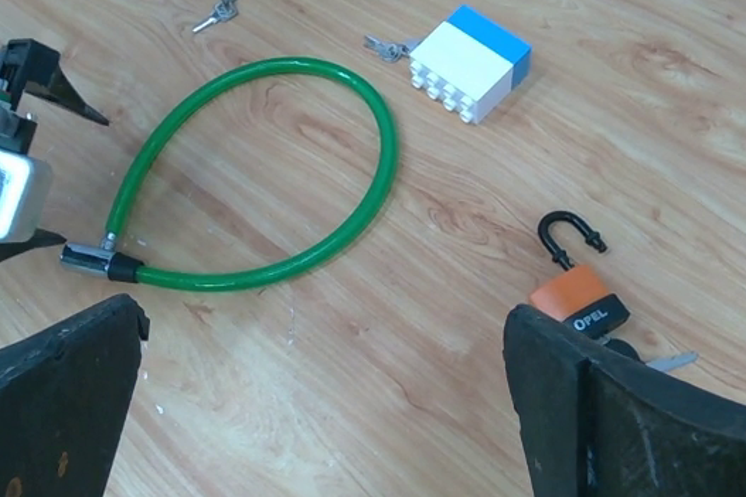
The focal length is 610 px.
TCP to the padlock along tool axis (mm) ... 125
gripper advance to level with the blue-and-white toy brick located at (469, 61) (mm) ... 288
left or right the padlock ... right
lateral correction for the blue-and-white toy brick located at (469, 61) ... right
